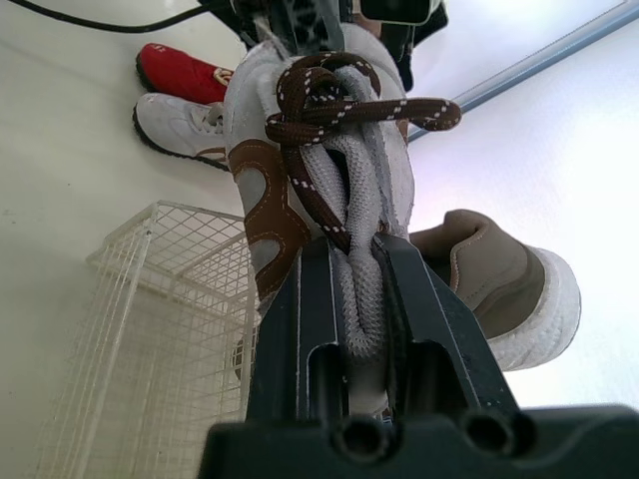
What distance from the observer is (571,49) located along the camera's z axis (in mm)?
920

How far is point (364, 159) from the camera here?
9.0 cm

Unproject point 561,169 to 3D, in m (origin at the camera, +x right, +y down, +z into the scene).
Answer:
(0.528, -0.159, 0.849)

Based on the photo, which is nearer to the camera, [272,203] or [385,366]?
[385,366]

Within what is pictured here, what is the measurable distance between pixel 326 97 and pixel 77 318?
0.308 m

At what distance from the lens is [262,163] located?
4.16 inches

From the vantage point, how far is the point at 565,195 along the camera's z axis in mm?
827

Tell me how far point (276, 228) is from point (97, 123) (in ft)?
1.258

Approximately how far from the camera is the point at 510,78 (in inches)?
39.74

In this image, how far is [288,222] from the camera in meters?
0.096

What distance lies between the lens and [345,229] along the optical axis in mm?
87

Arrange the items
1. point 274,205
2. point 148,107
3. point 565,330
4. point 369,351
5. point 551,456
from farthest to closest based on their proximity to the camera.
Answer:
point 148,107
point 565,330
point 274,205
point 369,351
point 551,456

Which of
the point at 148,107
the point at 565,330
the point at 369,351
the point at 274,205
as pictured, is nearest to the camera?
the point at 369,351

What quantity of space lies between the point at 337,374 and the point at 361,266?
2.4 centimetres

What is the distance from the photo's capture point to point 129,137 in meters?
0.417

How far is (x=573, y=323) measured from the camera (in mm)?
242

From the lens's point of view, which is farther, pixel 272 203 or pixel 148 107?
pixel 148 107

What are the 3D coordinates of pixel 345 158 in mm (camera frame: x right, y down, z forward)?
(6, -19, 91)

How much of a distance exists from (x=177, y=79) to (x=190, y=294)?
254 mm

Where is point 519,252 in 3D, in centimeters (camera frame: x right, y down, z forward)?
(12.2, 0.7, 23.9)

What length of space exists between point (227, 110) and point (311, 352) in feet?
0.316

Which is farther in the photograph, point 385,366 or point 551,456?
point 385,366
